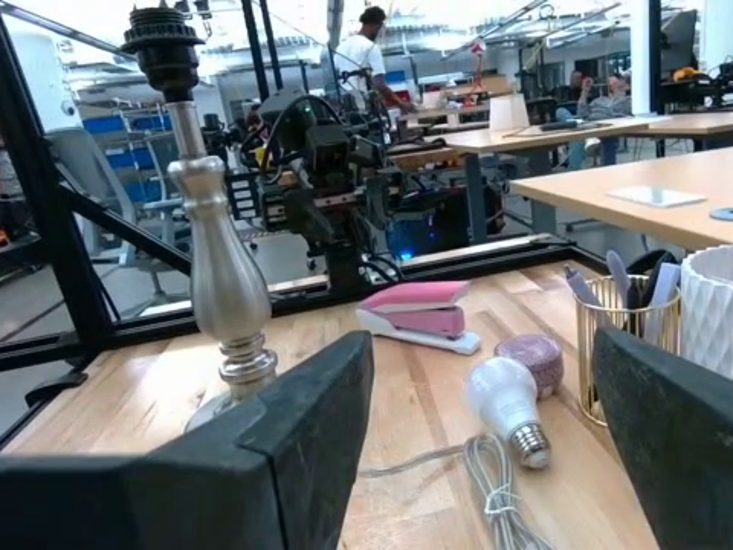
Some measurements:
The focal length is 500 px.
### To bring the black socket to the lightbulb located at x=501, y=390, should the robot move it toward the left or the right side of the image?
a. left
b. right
b

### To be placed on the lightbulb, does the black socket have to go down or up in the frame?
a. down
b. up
a

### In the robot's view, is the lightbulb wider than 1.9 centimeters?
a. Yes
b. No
a

